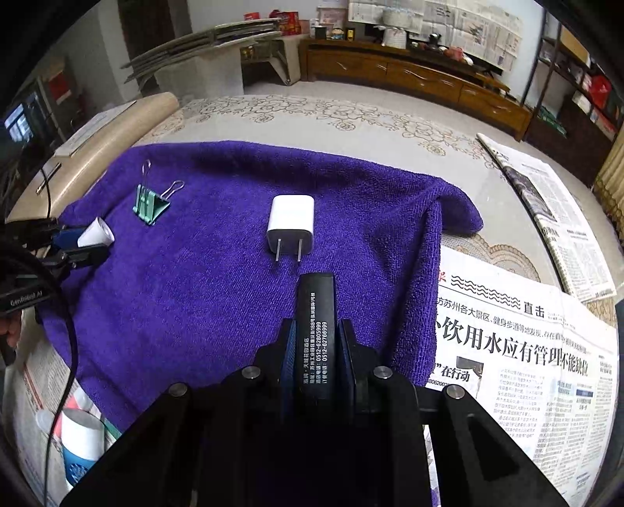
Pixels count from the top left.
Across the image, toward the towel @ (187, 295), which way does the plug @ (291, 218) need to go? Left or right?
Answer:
Left.
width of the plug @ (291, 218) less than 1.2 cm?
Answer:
Nope.
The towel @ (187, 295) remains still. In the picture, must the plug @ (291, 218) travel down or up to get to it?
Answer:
Down.
